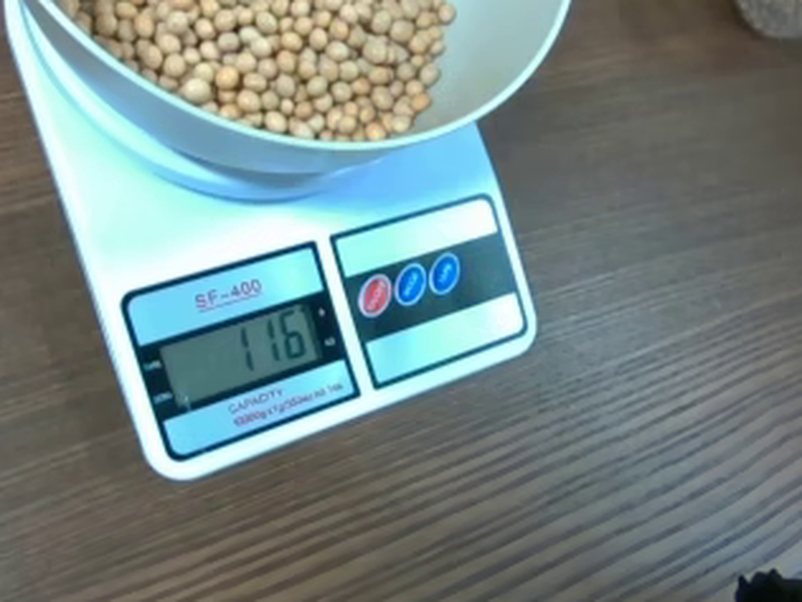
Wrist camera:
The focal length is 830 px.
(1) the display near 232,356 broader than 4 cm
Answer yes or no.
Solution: No.
